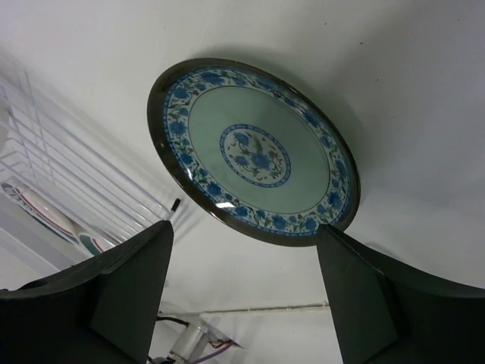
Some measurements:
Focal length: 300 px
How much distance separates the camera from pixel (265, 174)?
20.8 cm.

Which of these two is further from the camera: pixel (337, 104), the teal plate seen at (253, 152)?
The teal plate seen at (253, 152).

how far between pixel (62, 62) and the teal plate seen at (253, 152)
17.9 cm.

